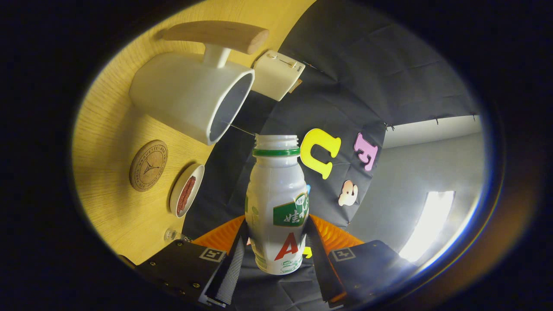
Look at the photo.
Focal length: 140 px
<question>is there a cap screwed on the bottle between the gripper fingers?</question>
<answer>no, it's open</answer>
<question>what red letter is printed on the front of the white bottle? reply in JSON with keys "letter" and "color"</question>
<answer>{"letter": "A", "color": "red"}</answer>
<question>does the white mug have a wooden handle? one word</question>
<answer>yes</answer>
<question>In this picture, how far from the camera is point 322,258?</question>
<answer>~0.068 metres</answer>
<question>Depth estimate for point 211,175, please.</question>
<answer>~0.767 metres</answer>
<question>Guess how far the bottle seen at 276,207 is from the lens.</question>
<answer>~0.098 metres</answer>
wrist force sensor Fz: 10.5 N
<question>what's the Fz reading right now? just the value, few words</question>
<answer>10.5 N</answer>
